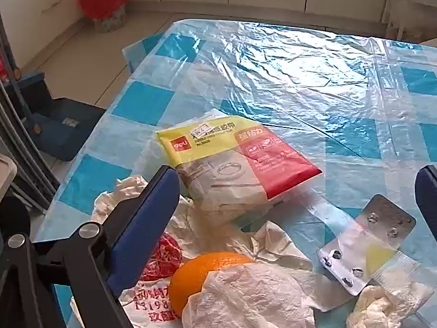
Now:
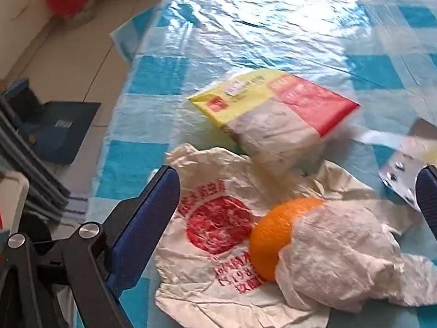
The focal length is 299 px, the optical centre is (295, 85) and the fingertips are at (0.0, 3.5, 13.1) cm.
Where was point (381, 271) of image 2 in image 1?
out of view
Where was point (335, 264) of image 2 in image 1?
[237, 323]
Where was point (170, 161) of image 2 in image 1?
[119, 188]
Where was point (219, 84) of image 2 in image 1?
[192, 123]
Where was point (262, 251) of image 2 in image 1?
[177, 291]
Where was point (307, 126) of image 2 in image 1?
[257, 184]
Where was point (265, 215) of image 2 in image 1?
[193, 259]
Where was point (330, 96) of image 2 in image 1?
[293, 157]
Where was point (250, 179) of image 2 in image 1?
[189, 222]
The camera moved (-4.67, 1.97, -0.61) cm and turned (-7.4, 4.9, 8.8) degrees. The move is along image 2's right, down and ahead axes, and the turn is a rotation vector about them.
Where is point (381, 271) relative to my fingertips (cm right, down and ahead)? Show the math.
Match in image 1: out of view, so can't triangulate
Depth by eye ≈ 14.1 cm
Right of the camera ≈ 4.9 cm
Down from the camera ≈ 10.6 cm
From the fingertips = (right, down, depth) - fingertips = (4.9, 10.6, 14.1) - (0.0, 3.5, 13.1) = (4.9, 7.1, 1.0) cm
Between the fingers? no
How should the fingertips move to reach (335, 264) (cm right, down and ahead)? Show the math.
Match in image 1: (237, 323)
Lens distortion: too large to triangulate
Depth by eye ≈ 14.5 cm
Right of the camera ≈ 2.3 cm
Down from the camera ≈ 10.1 cm
From the fingertips = (right, down, depth) - fingertips = (2.3, 10.1, 14.5) - (0.0, 3.5, 13.1) = (2.3, 6.6, 1.4) cm
Between the fingers? no
